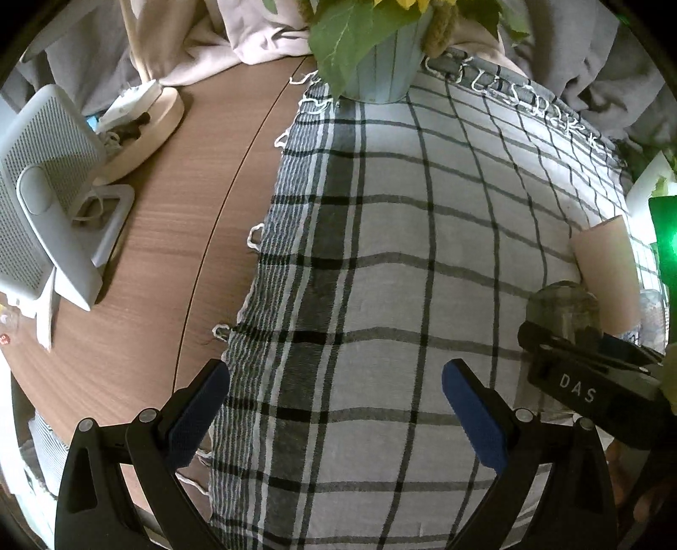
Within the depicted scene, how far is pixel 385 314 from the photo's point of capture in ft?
0.552

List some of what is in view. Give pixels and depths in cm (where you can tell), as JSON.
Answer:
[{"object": "cloth", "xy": [381, 262], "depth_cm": 17.7}, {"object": "white stand", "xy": [47, 202]}, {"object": "wooden table", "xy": [177, 236], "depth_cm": 19.3}, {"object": "blue flower pot", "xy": [381, 63]}]

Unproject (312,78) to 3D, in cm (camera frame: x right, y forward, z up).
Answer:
(-2.7, 24.2, 25.4)

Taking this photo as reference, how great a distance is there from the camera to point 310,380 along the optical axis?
15.7 cm

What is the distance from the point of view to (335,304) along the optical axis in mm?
170

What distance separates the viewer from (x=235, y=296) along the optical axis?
0.580ft

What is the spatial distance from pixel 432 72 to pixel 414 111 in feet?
0.412

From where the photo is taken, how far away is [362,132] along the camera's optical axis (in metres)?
0.219

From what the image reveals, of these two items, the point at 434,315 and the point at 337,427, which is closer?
the point at 337,427

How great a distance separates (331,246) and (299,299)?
0.145 feet

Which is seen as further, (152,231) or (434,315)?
(152,231)

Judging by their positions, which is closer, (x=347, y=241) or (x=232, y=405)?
(x=232, y=405)

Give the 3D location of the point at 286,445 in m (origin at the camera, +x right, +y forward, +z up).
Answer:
(-0.031, 0.144, -0.102)

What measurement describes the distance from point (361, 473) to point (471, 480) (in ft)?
0.280

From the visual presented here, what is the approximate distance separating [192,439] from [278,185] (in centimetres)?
18.8

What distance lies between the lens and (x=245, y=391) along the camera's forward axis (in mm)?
154

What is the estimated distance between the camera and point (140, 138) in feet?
0.644

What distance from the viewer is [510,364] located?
0.518 ft
